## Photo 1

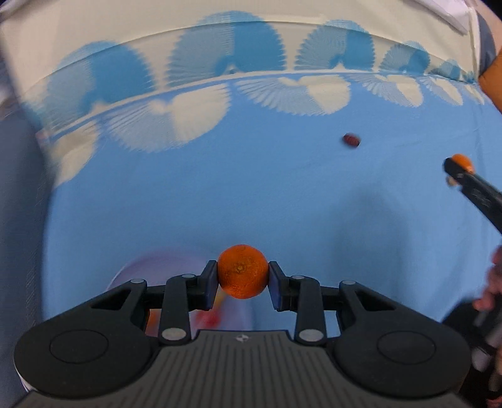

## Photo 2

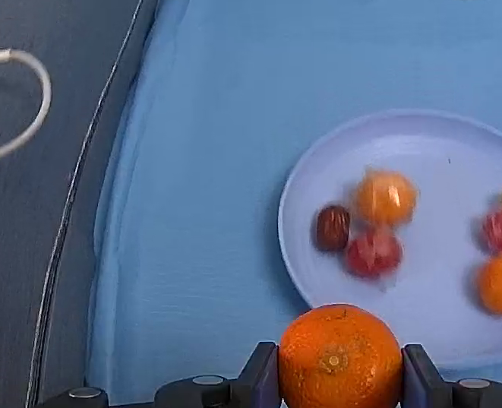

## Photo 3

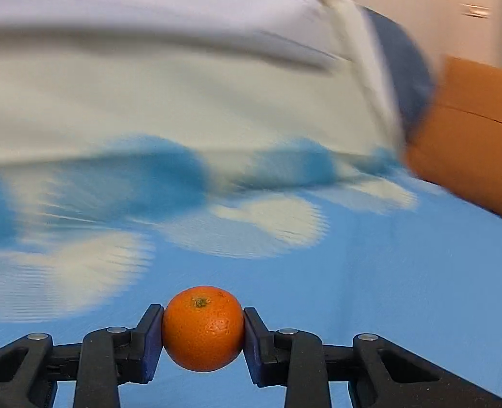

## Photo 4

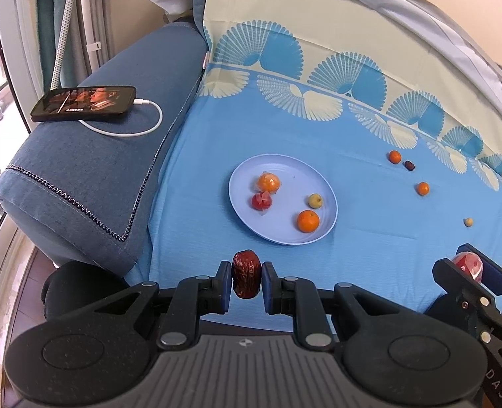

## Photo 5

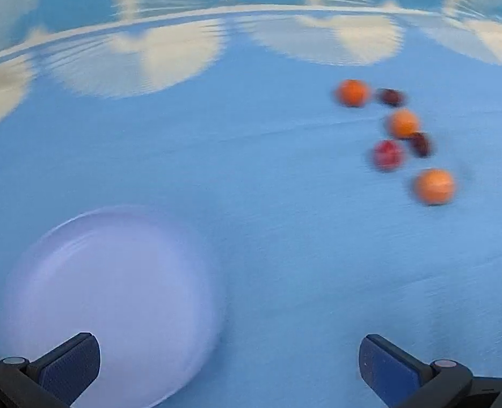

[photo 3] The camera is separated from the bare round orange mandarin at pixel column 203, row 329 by 118 mm.
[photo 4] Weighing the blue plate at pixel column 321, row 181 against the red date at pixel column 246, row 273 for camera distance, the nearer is the red date.
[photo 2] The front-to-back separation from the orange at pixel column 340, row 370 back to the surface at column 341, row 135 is 269 mm.
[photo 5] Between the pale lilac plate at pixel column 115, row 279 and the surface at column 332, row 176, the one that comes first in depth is the pale lilac plate at pixel column 115, row 279.
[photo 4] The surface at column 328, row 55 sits 622 mm from the camera.
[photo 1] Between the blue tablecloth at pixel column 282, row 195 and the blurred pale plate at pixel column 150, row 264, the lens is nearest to the blurred pale plate.
